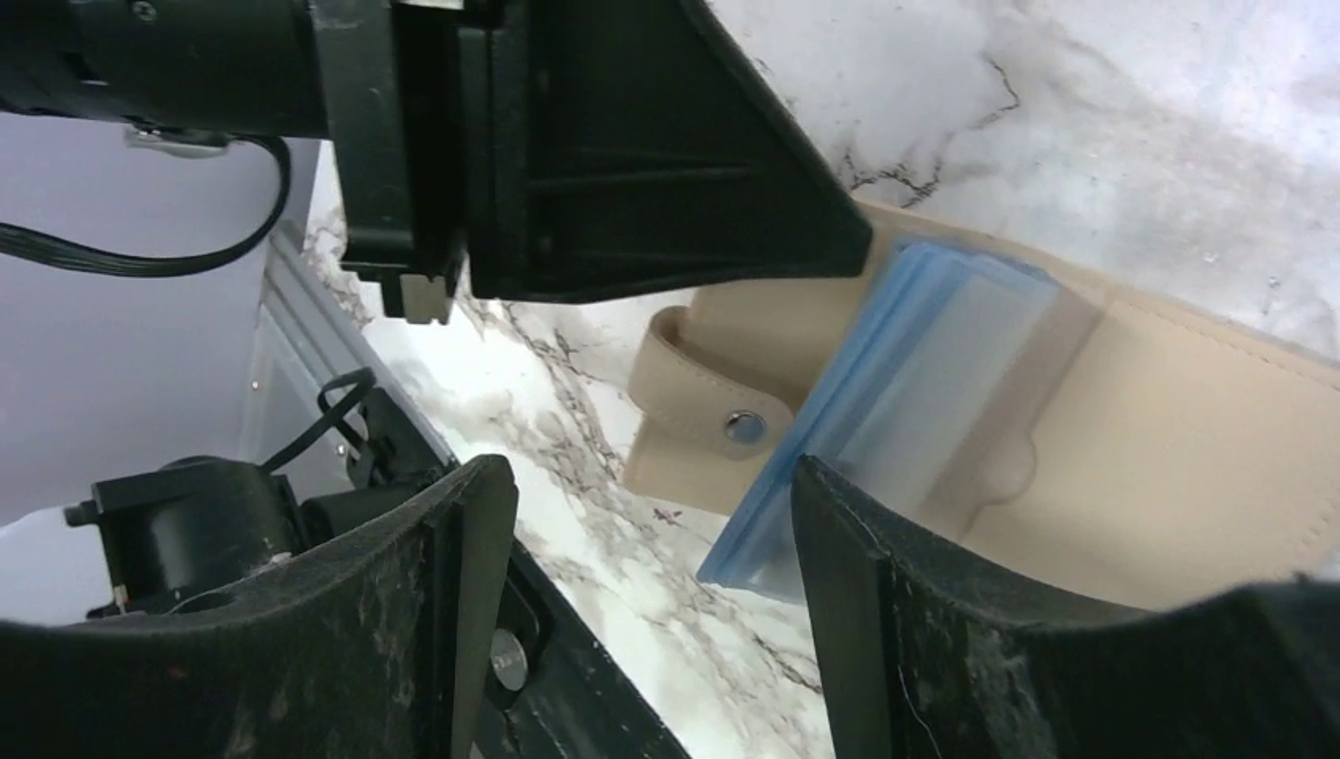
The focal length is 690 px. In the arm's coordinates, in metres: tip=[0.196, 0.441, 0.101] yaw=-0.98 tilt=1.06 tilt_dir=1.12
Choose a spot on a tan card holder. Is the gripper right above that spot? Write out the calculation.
Tan card holder: at (1170, 459)
Going straight down, the gripper lands at: (708, 461)
Error right in the image ≈ 0.084 m
Error up in the image ≈ 0.001 m
Image right, in the arm's axes = (cos(yaw), sin(yaw)) = (cos(-0.98), sin(-0.98)) = (0.557, -0.830)
Image up, in the arm's axes = (-sin(yaw), cos(yaw)) = (0.830, 0.557)
Move = error right × image right + error up × image up = 0.084 × (0.557, -0.830) + 0.001 × (0.830, 0.557) = (0.048, -0.069) m
Goal = tip + move = (0.196, 0.441) + (0.048, -0.069) = (0.244, 0.372) m
Distance to move = √(0.048² + (-0.069)²) = 0.084 m
Lined up (within 0.02 m)? 0.084 ≥ 0.02, so no
